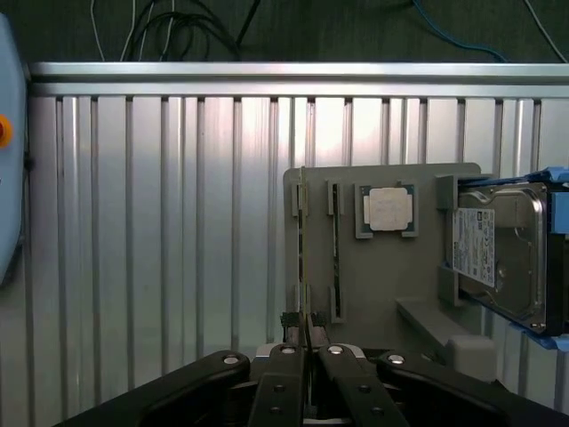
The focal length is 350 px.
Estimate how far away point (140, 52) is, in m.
1.230
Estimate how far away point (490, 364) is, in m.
0.235
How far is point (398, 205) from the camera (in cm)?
35.2
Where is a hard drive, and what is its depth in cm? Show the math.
Location: (508, 221)
Opposite edges: (510, 180), (510, 318)
Span in pixels = 318 - 180 = 138 px
Actual span ~ 10.1 cm
Distance = focal length * actual span / span in pixels = 350 * 10.1 / 138 = 25.6 cm
